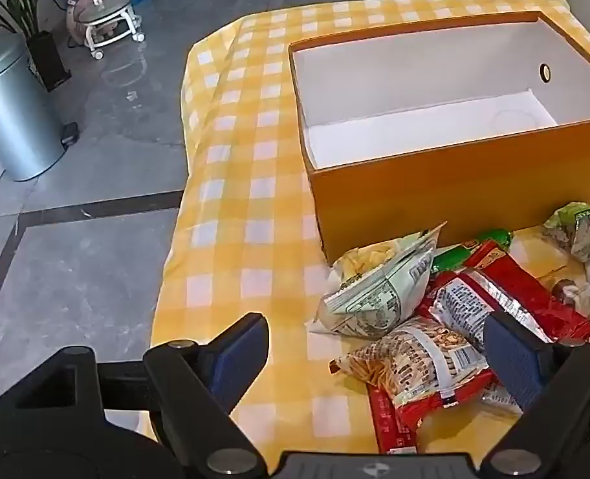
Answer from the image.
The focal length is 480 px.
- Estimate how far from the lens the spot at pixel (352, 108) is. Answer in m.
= 0.55
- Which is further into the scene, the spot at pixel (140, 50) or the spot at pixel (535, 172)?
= spot at pixel (140, 50)
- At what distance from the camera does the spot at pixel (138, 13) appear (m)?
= 2.13
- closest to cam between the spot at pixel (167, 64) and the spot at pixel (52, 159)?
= spot at pixel (52, 159)
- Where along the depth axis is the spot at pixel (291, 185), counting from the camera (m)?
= 0.51
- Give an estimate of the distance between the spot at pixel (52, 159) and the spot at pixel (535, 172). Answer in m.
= 1.42
